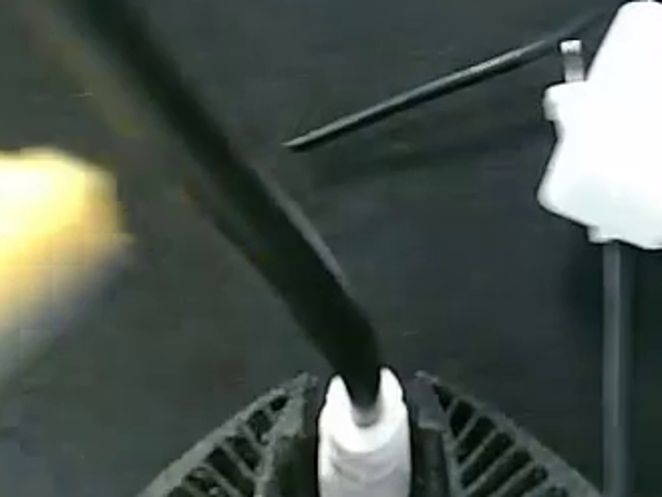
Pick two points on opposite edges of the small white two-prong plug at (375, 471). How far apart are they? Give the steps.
True span ≈ 1.3 cm
Edge pixels: (316, 471), (411, 471)
Span in the image = 411 - 316 = 95 px
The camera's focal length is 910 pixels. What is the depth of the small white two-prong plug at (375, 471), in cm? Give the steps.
Depth = focal length · true span / span in the image = 910 · 1.3 / 95 = 12.5 cm
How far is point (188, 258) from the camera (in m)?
0.228
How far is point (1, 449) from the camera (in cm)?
22.0
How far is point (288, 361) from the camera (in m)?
0.219
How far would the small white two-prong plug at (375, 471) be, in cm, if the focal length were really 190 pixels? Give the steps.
Depth = focal length · true span / span in the image = 190 · 1.3 / 95 = 2.6 cm
